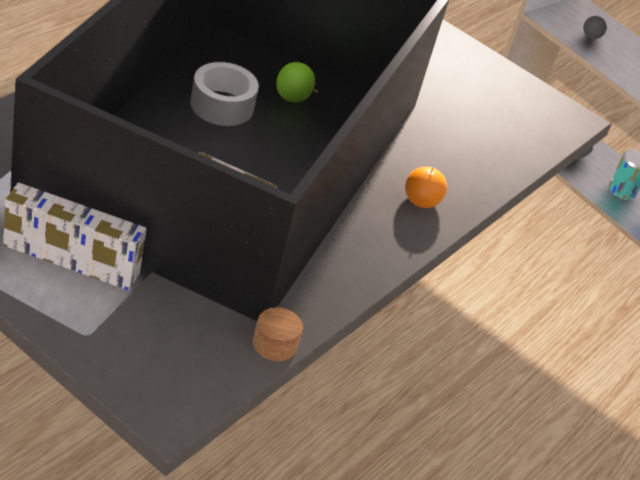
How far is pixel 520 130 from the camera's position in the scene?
212.6cm

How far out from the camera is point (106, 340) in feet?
5.26

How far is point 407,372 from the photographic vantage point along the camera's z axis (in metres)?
2.59

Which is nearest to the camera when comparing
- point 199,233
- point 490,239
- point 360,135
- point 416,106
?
point 199,233

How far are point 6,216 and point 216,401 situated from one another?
0.38 m

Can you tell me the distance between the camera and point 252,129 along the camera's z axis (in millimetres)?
1974

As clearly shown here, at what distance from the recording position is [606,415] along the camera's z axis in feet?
8.58

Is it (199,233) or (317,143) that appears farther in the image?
(317,143)

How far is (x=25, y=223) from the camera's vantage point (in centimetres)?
164.7

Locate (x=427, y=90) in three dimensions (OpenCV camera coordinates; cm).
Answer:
(18.5, -25.8, 215.6)

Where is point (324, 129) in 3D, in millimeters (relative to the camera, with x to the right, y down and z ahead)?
(7, -178, 2012)

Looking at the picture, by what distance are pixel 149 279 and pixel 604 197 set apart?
1.73 meters

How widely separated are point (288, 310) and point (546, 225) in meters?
1.51

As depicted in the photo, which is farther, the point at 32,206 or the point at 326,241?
the point at 326,241

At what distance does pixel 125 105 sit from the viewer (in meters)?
1.95

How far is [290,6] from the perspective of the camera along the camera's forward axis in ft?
6.83

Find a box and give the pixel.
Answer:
(73,236)

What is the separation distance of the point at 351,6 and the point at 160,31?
314 millimetres
